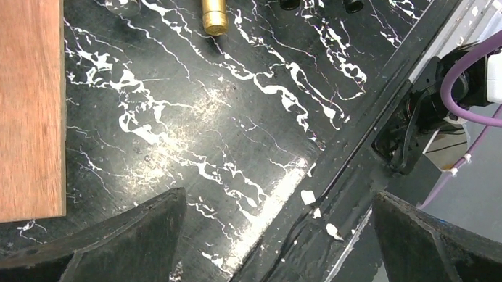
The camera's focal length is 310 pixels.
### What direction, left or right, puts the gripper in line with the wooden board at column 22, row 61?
The wooden board at column 22, row 61? left.

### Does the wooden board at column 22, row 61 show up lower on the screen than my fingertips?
No.

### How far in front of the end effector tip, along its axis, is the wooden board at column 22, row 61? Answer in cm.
Around 20.4 cm forward.

